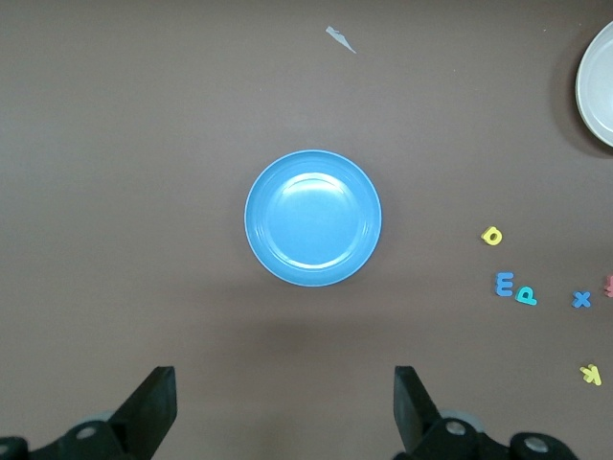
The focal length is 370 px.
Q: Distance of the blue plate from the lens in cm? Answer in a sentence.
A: Relative to the camera, the blue plate sits at a depth of 56 centimeters.
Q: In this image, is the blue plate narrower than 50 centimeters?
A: yes
